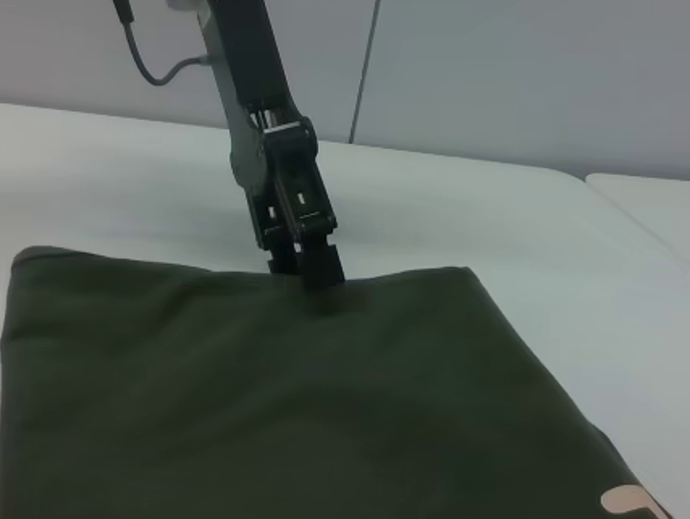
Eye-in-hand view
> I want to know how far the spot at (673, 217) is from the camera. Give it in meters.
0.803 m
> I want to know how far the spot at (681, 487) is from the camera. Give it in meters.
0.432 m
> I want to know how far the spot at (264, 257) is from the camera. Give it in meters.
0.583 m
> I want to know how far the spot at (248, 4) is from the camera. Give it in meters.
0.494 m
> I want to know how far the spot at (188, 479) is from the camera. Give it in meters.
0.360 m
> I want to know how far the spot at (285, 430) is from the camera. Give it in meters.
0.399 m
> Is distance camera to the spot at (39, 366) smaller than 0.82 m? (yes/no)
Yes
